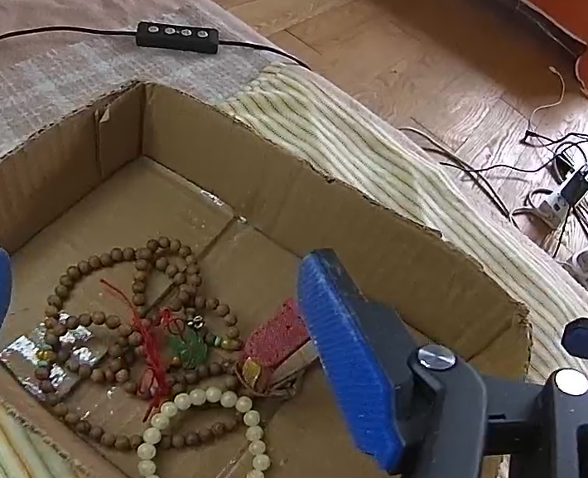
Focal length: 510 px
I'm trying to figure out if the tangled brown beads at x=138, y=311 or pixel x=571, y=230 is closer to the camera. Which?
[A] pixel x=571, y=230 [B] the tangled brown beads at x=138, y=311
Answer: B
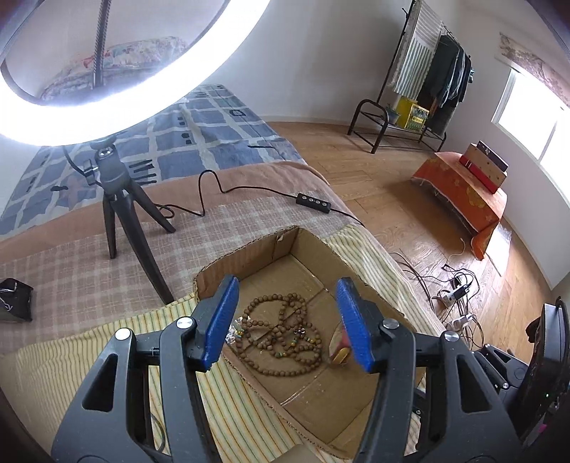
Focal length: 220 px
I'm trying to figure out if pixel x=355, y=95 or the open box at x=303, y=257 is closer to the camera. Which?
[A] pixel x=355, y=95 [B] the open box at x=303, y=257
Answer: B
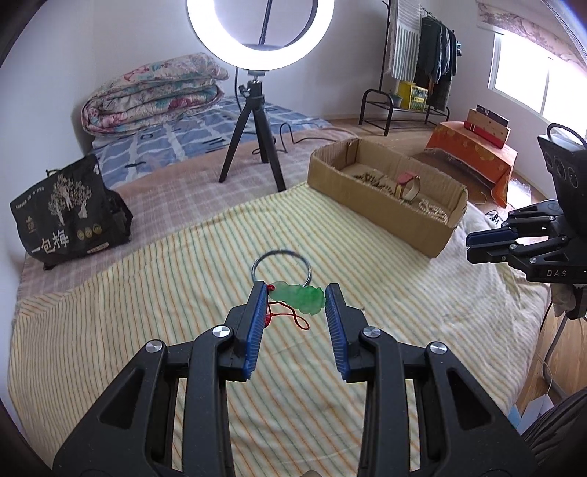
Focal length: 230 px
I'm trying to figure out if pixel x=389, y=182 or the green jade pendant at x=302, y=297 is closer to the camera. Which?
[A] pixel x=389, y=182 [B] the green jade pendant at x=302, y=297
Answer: B
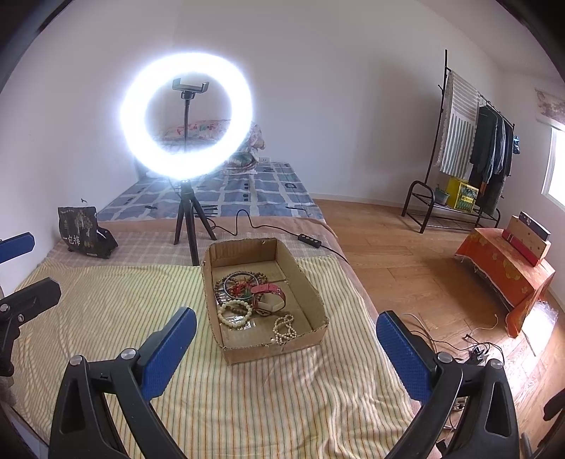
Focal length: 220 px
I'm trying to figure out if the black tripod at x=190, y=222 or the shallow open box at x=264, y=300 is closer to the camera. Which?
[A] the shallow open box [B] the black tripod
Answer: A
